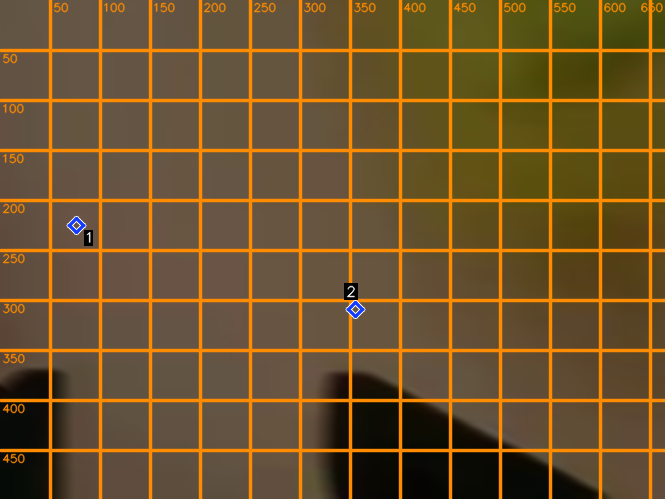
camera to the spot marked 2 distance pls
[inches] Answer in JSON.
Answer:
{"value_in": 8.8}
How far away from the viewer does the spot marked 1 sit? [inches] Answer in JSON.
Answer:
{"value_in": 8.9}
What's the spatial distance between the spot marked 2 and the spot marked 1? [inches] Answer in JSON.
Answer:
{"value_in": 2.4}
